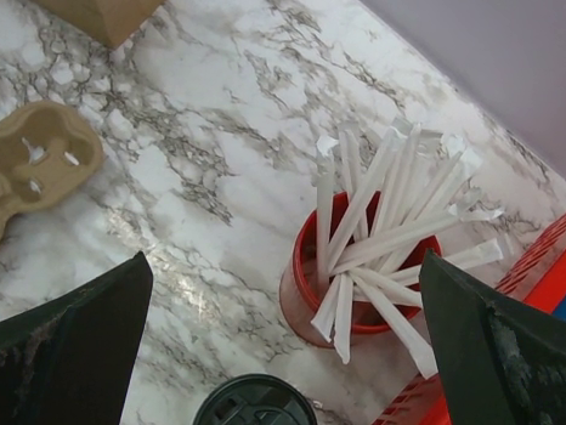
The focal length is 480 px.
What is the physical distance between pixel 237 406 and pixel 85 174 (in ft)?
0.86

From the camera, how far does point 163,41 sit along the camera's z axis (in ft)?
1.86

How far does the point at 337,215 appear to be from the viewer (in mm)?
368

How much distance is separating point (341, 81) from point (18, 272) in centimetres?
40.4

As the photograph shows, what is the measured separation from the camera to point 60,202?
49.1 cm

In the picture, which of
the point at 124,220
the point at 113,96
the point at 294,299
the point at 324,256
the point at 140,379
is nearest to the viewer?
the point at 324,256

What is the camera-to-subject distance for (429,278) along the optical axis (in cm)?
13.9

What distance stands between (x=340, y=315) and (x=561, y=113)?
374 mm

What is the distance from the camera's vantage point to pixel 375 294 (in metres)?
0.36

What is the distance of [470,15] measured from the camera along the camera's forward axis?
514mm

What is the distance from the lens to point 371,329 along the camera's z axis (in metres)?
0.33

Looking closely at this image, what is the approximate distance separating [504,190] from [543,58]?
149mm

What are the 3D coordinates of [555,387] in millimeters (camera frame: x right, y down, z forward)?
(41, 26, 70)

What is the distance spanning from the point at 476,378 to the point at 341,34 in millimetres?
562

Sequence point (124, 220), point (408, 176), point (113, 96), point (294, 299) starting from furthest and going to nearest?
point (113, 96) → point (124, 220) → point (294, 299) → point (408, 176)

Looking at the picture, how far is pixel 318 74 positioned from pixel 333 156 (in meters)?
0.29

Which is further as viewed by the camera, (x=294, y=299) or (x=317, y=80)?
(x=317, y=80)

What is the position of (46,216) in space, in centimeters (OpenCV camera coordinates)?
(-23.6, 0.4, 48.4)

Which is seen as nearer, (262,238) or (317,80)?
(262,238)

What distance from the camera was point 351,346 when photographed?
1.534ft

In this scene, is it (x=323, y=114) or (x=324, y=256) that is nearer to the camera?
(x=324, y=256)

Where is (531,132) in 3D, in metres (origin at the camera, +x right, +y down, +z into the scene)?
(0.297, -0.095, 0.554)

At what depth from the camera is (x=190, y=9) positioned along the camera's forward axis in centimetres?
58.9
